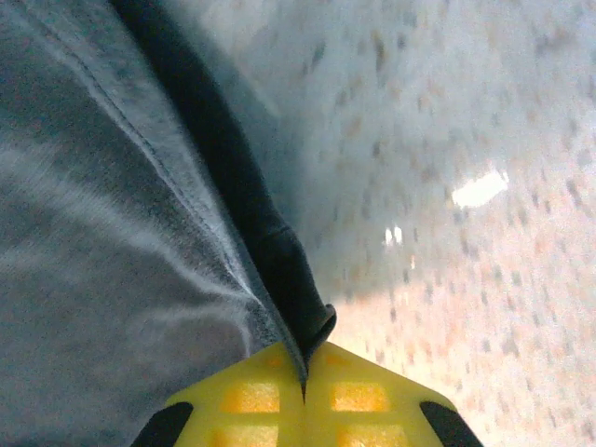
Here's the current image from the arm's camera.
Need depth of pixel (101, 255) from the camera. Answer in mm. 104mm
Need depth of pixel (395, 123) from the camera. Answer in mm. 80mm
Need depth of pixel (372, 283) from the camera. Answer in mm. 100mm
